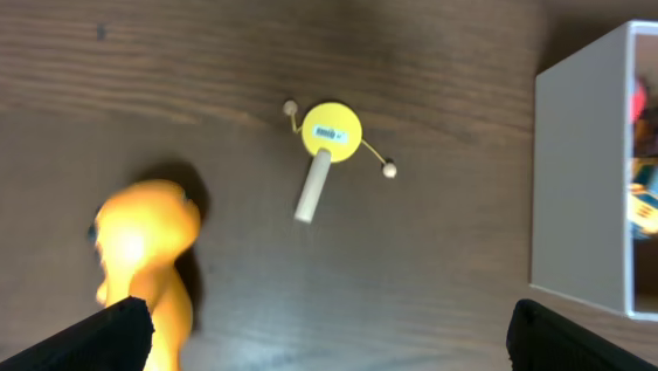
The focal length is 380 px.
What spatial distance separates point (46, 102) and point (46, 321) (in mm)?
180

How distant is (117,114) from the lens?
1.037ft

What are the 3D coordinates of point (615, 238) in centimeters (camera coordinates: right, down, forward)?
(17.8, 3.3, 23.6)

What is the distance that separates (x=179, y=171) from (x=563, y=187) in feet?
1.00

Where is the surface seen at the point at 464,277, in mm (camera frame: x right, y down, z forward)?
(115, 78, 323)

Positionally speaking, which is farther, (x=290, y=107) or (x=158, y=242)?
(x=290, y=107)

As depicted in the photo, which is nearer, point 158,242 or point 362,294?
point 158,242

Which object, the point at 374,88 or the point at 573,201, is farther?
the point at 374,88

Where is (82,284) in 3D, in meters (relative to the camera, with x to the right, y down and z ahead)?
(-0.200, 0.081, 0.303)

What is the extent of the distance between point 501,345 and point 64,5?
0.47 meters

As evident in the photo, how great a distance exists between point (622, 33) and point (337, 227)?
0.777 ft

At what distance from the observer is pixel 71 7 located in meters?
0.32

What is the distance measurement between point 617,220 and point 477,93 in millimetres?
153

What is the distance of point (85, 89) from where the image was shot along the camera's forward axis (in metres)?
0.32

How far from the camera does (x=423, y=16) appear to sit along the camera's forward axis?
1.113ft

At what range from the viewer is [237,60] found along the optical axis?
0.33m

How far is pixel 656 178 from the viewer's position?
0.27 m

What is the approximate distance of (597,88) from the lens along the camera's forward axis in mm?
258

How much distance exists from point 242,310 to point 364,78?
221 millimetres

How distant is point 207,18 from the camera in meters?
0.33

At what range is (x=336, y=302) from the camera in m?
0.32
